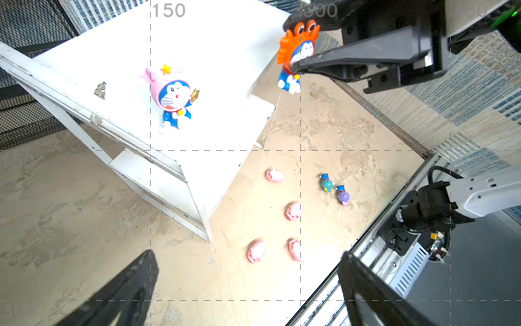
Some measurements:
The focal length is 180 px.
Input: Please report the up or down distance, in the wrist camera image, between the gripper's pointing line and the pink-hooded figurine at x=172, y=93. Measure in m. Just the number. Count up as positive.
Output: 0.067
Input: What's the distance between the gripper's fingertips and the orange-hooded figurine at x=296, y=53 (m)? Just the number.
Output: 0.140
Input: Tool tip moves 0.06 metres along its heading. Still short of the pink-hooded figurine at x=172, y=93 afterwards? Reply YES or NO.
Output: YES.
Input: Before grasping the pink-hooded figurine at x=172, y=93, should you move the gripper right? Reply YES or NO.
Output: NO.
